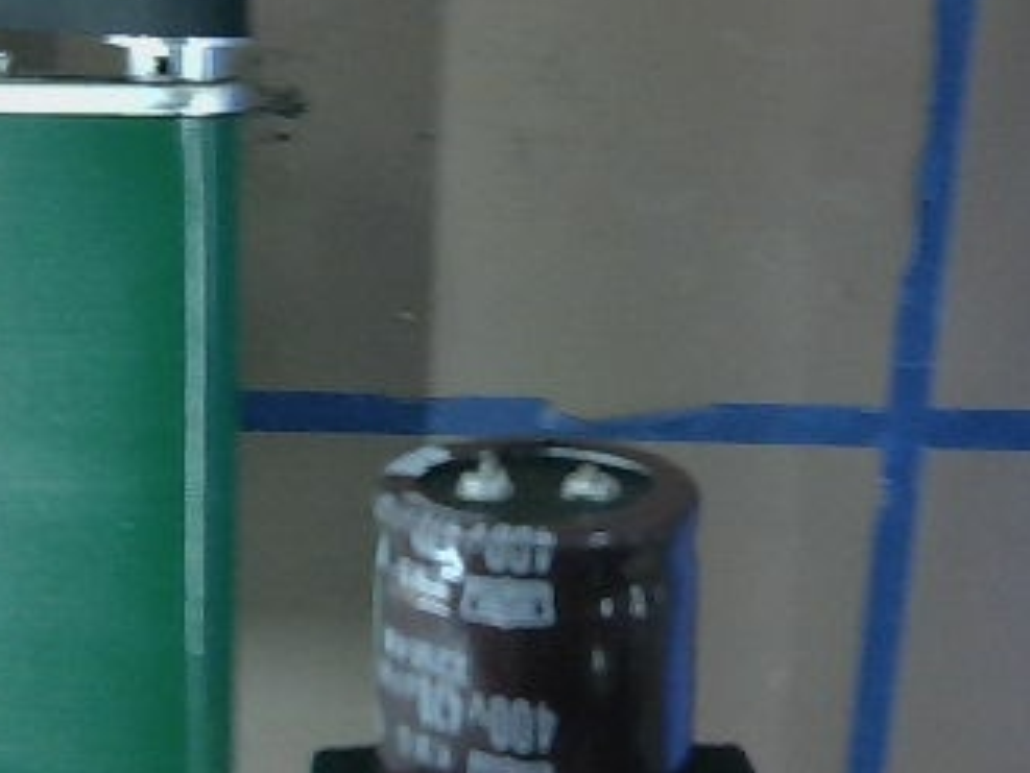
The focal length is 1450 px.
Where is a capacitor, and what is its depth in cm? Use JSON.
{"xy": [530, 558], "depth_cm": 12.7}
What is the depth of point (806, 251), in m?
0.329
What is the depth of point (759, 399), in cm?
33.7
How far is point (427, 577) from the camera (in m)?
0.132
